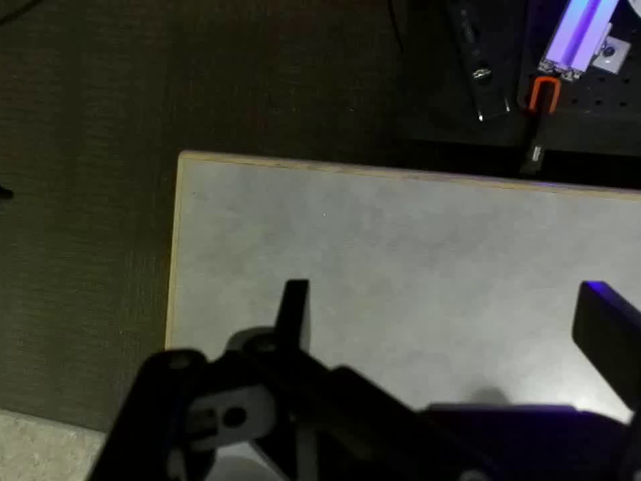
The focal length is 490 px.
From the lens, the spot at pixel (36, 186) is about 168.8cm away.
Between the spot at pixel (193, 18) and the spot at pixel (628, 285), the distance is 140.0cm.
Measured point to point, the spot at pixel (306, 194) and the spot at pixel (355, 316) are 16.8cm apart.
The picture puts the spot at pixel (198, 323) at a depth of 68.3cm.
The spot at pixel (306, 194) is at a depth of 62.7cm.
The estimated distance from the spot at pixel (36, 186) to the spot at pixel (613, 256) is 172.2cm.
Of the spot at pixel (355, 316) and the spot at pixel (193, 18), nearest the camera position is the spot at pixel (355, 316).
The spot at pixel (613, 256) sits 53.9cm from the camera.
